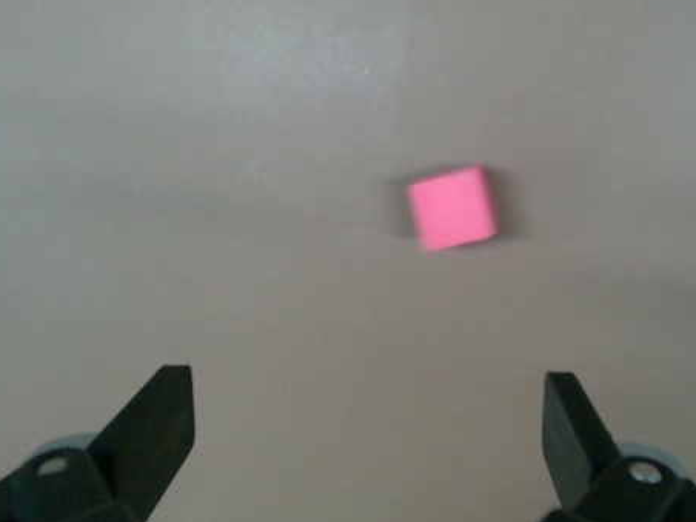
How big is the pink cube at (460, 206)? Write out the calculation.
True size ≈ 6.8 cm
Endpoints: (413, 219), (490, 199)
Size in the image = √((490 − 413)² + (219 − 199)²) = 80 px
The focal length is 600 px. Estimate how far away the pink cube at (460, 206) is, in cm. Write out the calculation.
Depth = focal length × true size / size in the image = 600 × 6.8 / 80 = 51.0 cm
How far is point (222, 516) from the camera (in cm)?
64.8
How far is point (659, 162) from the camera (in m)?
0.53
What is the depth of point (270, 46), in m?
0.58
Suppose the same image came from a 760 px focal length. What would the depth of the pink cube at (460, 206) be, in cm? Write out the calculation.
Depth = focal length × true size / size in the image = 760 × 6.8 / 80 = 64.6 cm
